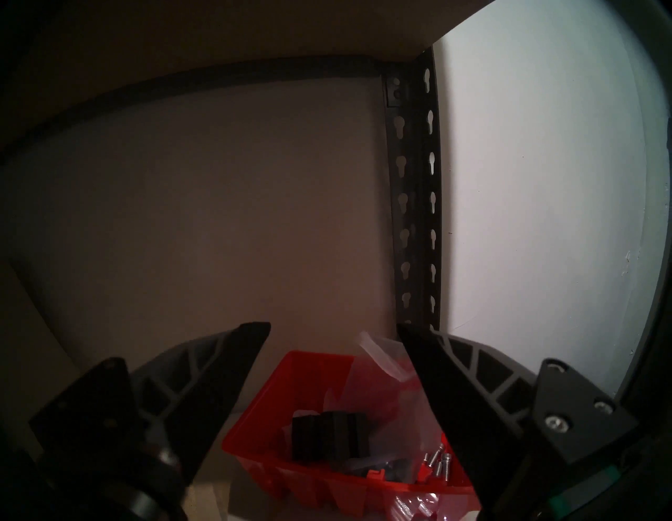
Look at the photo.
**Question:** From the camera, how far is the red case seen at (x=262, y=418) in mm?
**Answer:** 177 mm from the camera.

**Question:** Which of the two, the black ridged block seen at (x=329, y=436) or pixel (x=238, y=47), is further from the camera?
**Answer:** Probably pixel (x=238, y=47).

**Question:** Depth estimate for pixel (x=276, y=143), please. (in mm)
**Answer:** It's 230 mm away.

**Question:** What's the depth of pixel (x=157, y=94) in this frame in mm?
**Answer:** Close to 187 mm.

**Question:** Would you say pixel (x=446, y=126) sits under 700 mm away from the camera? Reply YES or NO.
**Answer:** YES

